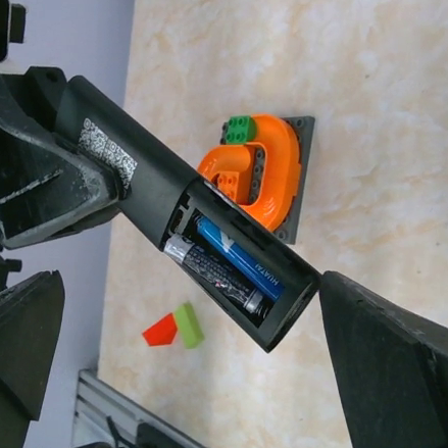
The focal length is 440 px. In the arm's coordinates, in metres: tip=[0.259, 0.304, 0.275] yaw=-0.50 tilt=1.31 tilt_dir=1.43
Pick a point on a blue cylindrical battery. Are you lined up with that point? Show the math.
Blue cylindrical battery: pixel (267, 283)
Spot straight below the gripper: (236, 284)
Error right in the picture ≈ 0.013 m
Error up in the picture ≈ -0.001 m
Picture right, in the arm's axes = (cos(yaw), sin(yaw)) = (cos(-0.50), sin(-0.50)) = (0.878, -0.479)
Picture up, in the arm's axes = (-sin(yaw), cos(yaw)) = (0.479, 0.878)
Move = error right × picture right + error up × picture up = 0.013 × (0.878, -0.479) + (-0.001) × (0.479, 0.878) = (0.011, -0.007) m
New position = tip + move = (0.259, 0.304) + (0.011, -0.007) = (0.270, 0.297) m
Distance to move = √(0.011² + (-0.007)²) = 0.013 m
Lined up (within 0.02 m)? 0.013 < 0.02, so yes
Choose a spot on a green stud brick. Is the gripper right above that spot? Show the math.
Green stud brick: pixel (186, 317)
Spot straight below the gripper: (236, 284)
Error right in the picture ≈ -0.326 m
Error up in the picture ≈ 0.003 m
Picture right, in the arm's axes = (cos(yaw), sin(yaw)) = (cos(-0.50), sin(-0.50)) = (0.878, -0.479)
Picture up, in the arm's axes = (-sin(yaw), cos(yaw)) = (0.479, 0.878)
Move = error right × picture right + error up × picture up = -0.326 × (0.878, -0.479) + 0.003 × (0.479, 0.878) = (-0.285, 0.159) m
New position = tip + move = (0.259, 0.304) + (-0.285, 0.159) = (-0.026, 0.463) m
Distance to move = √((-0.285)² + 0.159²) = 0.326 m
Lined up (within 0.02 m)? 0.326 ≥ 0.02, so no
